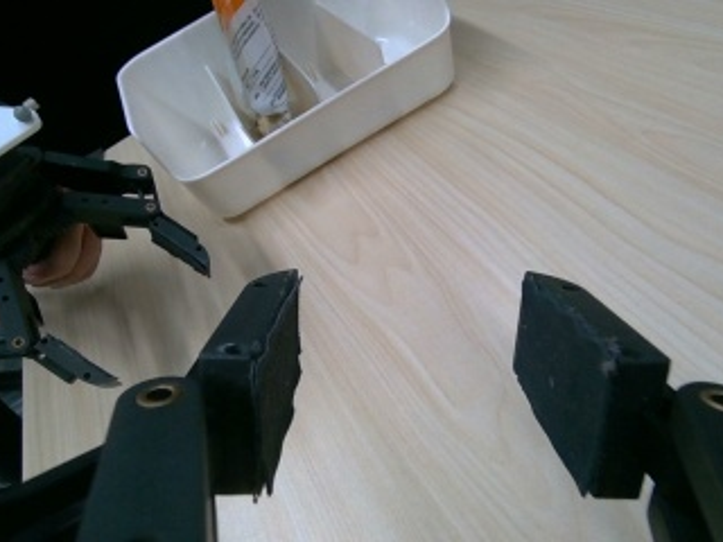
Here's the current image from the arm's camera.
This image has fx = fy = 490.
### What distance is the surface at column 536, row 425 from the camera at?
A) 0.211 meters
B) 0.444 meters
A)

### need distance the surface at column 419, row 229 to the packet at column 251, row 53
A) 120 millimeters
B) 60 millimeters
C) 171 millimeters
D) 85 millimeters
C)

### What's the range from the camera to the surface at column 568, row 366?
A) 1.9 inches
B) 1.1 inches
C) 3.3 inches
C)

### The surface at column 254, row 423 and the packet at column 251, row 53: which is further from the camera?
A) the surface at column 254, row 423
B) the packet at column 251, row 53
B)

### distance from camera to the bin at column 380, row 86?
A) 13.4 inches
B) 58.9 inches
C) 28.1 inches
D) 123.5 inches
A)

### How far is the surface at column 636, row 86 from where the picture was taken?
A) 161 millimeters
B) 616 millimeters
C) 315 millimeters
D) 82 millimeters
C)

